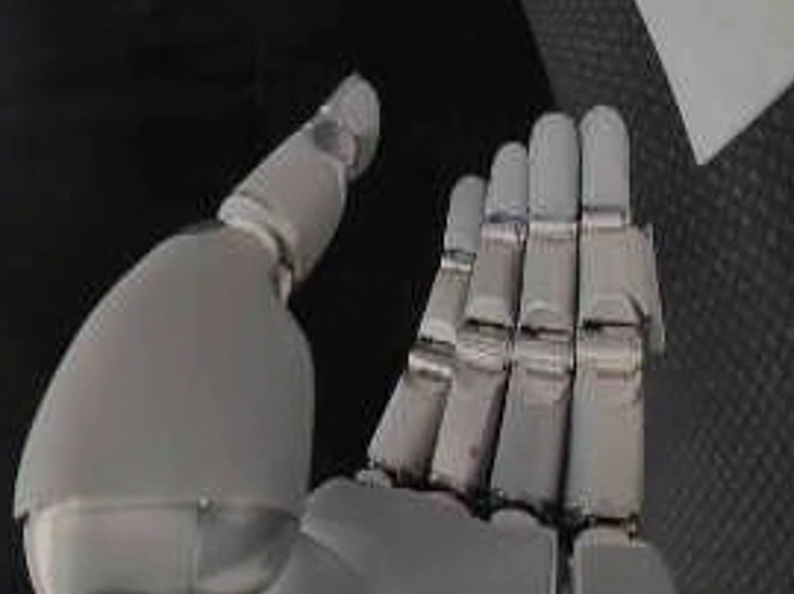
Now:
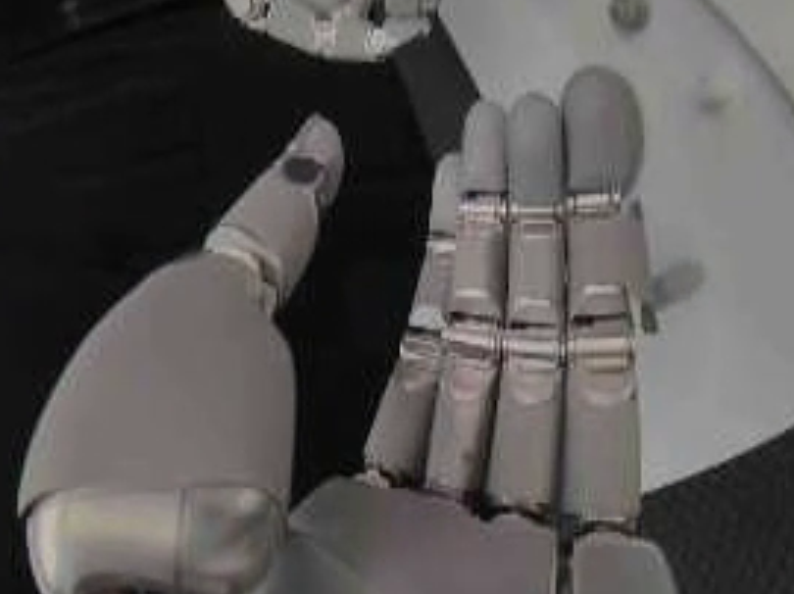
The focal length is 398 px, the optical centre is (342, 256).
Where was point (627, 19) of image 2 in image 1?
out of view
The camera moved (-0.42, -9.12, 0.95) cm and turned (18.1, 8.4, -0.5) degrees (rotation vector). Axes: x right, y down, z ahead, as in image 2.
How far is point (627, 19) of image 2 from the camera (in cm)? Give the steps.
In image 1: out of view, so can't triangulate
Depth ≈ 15.0 cm
